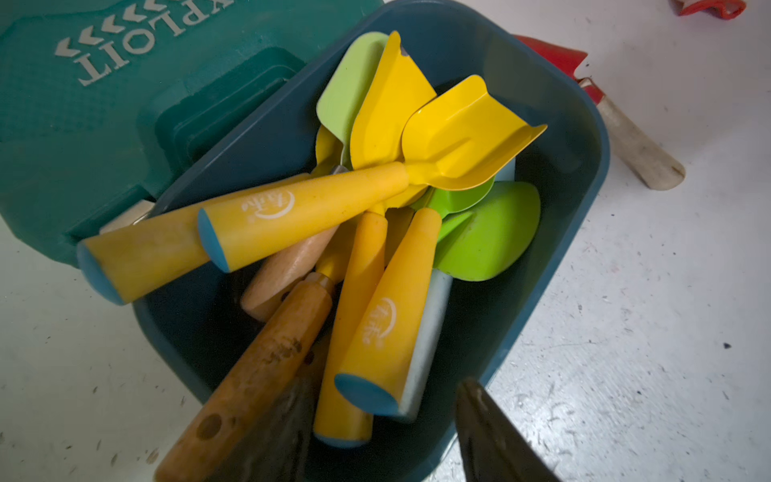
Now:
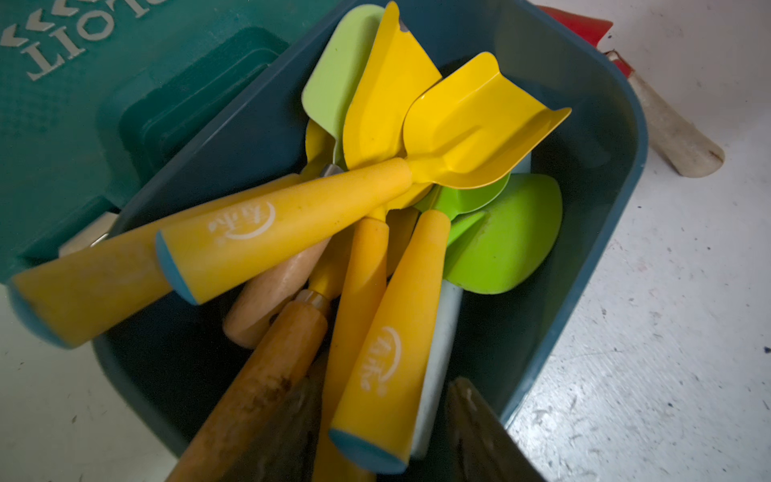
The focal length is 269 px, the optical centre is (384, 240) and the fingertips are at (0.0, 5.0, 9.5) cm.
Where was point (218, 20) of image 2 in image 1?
[244, 40]
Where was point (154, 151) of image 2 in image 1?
[182, 150]
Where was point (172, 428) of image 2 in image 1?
[199, 380]
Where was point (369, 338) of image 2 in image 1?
[370, 307]
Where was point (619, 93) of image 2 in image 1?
[586, 113]
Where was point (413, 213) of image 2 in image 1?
[409, 212]
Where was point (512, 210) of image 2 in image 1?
[496, 211]
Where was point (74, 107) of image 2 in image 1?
[118, 109]
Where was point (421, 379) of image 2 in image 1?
[412, 346]
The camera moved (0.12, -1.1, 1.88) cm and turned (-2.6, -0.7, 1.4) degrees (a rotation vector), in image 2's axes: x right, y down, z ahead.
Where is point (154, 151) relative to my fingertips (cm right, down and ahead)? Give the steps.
In image 1: (182, 150)
Lens distortion: small
Corrected for the turn = (182, 150) rotated by (2.6, 0.7, -1.4) degrees = (182, 142)
Parallax in x = 182 − 154 = 28 px
Pixels from centre = 182 − 384 = -202 px
Depth = (focal length × move right − pixels from centre × move ahead) / parallax = (269 × 0.12 − (-202) × 1.88) / 28 = (32.28 − (-379.76)) / 28 = 412.04 / 28 = 14.7 cm
Right of the camera ≈ -12.6 cm
Down from the camera ≈ -4.5 cm
From the fingertips = (right, down, depth) − fingertips = (-12.6, -4.5, 14.7) − (0.0, 5.0, 9.5) = (-12.6, -9.5, 5.2) cm
Between the fingers? no
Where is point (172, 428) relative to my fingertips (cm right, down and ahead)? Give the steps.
In image 1: (199, 380)
Lens distortion: small
Corrected for the turn = (199, 380) rotated by (2.6, 0.7, -1.4) degrees = (211, 368)
Parallax in y = 368 − 428 = -60 px
Pixels from centre = 368 − 240 = 128 px
Depth = (focal length × move down − pixels from centre × move ahead) / parallax = (269 × (-1.1) − 128 × 1.88) / (-60) = (-295.9 − 240.64) / (-60) = -536.54 / (-60) = 8.9 cm
Right of the camera ≈ -7.1 cm
Down from the camera ≈ 5.9 cm
From the fingertips = (right, down, depth) − fingertips = (-7.1, 5.9, 8.9) − (0.0, 5.0, 9.5) = (-7.1, 0.9, -0.6) cm
Between the fingers? no
